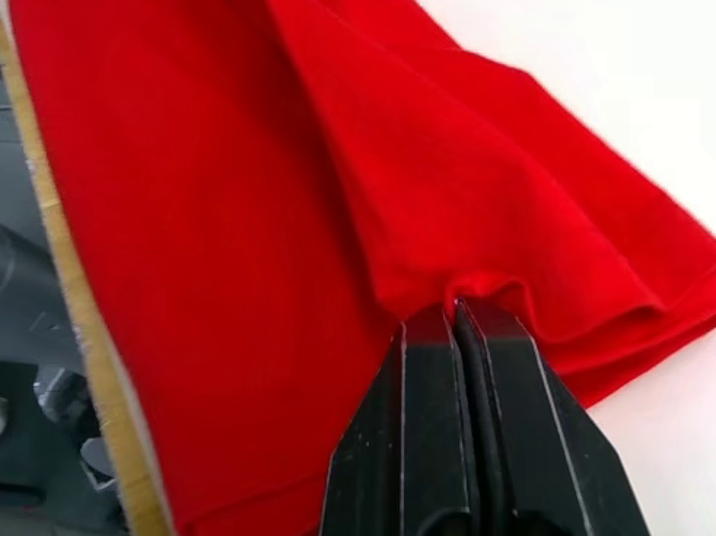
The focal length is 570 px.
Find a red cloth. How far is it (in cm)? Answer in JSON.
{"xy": [242, 203], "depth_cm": 14.2}
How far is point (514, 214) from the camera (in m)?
0.112
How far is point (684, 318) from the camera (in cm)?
10.8
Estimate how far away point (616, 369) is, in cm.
10.5
